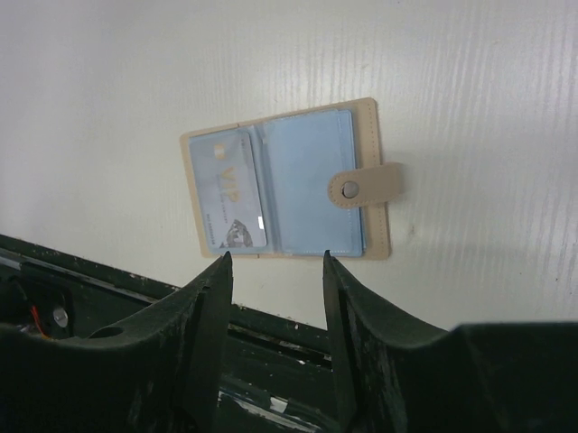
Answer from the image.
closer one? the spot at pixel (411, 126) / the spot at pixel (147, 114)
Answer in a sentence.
Between the spot at pixel (411, 126) and the spot at pixel (147, 114), the one closer to the camera is the spot at pixel (411, 126).
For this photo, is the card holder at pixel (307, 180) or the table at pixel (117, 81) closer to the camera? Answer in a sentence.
Between the table at pixel (117, 81) and the card holder at pixel (307, 180), the nearer to the camera turns out to be the card holder.
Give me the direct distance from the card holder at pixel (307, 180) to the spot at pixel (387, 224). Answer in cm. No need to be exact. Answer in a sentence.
The direct distance between the card holder at pixel (307, 180) and the spot at pixel (387, 224) works out to 6 centimetres.
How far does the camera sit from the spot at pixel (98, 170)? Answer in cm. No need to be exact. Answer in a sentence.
In camera coordinates, the spot at pixel (98, 170) has a depth of 35 centimetres.
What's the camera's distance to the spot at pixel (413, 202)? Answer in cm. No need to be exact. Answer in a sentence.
The spot at pixel (413, 202) has a depth from the camera of 22 centimetres.
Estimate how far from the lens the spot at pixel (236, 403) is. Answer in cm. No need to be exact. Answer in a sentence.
In this image, the depth of the spot at pixel (236, 403) is roughly 33 centimetres.
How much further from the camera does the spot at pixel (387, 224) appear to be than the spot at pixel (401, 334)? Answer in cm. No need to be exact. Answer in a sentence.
Taking the spot at pixel (401, 334) as the reference, the spot at pixel (387, 224) is farther away by 16 centimetres.
